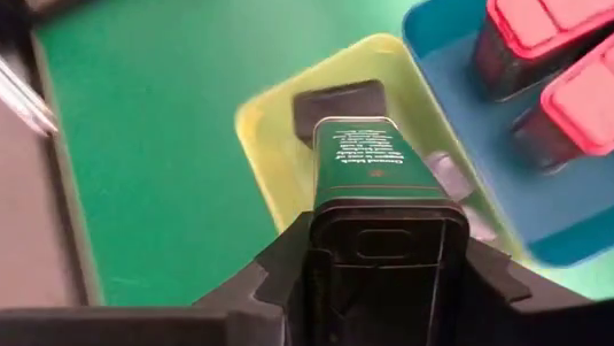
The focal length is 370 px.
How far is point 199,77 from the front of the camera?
369mm

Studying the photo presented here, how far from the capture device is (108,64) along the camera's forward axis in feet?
1.331

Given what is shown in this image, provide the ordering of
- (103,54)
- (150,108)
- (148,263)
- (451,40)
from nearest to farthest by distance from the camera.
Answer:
(451,40) → (148,263) → (150,108) → (103,54)

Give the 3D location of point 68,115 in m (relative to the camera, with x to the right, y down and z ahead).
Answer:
(-0.254, -0.061, 0.410)

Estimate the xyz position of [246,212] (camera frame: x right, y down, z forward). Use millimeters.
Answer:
(-53, 34, 332)

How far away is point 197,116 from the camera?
363 millimetres

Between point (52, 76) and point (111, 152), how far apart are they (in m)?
0.128

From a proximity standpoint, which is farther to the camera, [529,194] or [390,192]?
[529,194]

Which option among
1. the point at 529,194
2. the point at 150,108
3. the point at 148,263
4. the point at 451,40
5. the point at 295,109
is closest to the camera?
the point at 295,109

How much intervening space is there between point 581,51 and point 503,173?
3.79 inches

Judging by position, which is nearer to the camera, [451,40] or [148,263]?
[451,40]

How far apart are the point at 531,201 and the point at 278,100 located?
0.202m

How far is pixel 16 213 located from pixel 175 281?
0.200 metres

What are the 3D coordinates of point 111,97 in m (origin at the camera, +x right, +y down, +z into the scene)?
(-0.202, -0.079, 0.397)

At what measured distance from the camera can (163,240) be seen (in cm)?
35.3

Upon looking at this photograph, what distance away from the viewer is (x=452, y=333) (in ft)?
0.257

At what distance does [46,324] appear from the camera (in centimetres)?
3.6

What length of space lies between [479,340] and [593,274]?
9.86 inches

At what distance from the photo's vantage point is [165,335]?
36mm

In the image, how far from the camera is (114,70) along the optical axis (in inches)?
15.83

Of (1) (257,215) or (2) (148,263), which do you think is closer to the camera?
(1) (257,215)

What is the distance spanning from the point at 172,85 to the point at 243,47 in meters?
0.082

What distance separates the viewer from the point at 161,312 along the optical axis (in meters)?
0.036
